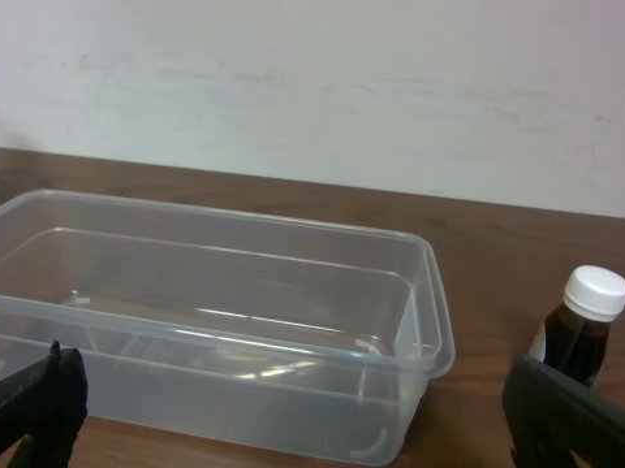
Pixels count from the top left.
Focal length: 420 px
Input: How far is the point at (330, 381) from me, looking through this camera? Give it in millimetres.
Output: Roughly 209 mm.
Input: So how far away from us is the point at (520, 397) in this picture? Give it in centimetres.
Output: The camera is 9.2 cm from the point at (520, 397).
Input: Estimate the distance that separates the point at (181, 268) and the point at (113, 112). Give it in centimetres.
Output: About 39.1 cm apart.
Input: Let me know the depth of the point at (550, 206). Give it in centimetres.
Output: Looks like 60.3 cm.
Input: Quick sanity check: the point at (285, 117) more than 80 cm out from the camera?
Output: no
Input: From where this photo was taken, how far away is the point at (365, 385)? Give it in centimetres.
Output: The point at (365, 385) sits about 20.7 cm away.
